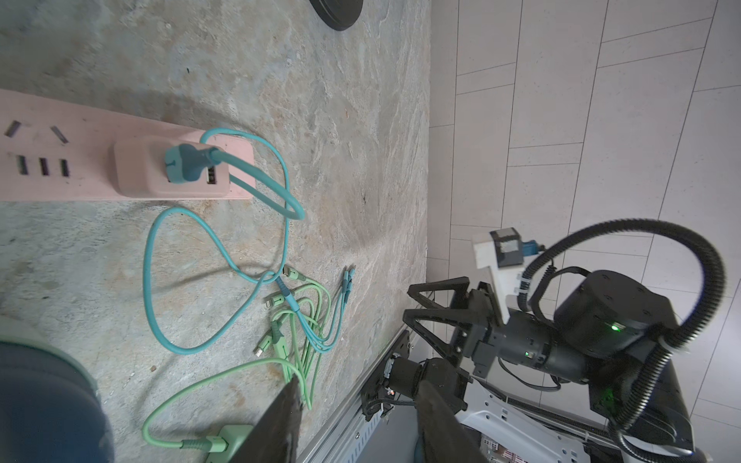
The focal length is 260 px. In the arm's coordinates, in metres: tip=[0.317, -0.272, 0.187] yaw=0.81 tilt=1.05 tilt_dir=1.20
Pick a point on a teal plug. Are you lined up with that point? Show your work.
Teal plug: at (186, 159)
Spot straight below the gripper: (158, 301)
Gap right in the picture ≈ -0.019 m, after correcting for the viewing angle (in raw pixels, the point is right of the landing spot)
Gap up in the picture ≈ 0.080 m
Picture right, in the arm's axes = (cos(yaw), sin(yaw)) = (cos(0.81), sin(0.81)) = (0.689, 0.724)
Picture up, in the arm's axes = (-sin(yaw), cos(yaw)) = (-0.724, 0.689)
Move = gap right × picture right + gap up × picture up = -0.019 × (0.689, 0.724) + 0.080 × (-0.724, 0.689) = (-0.071, 0.041) m
New position = tip + move = (0.317, -0.272) + (-0.071, 0.041) = (0.246, -0.231) m
Distance to move = √((-0.071)² + 0.041²) = 0.082 m
Lined up (within 0.02 m)? 0.082 ≥ 0.02, so no
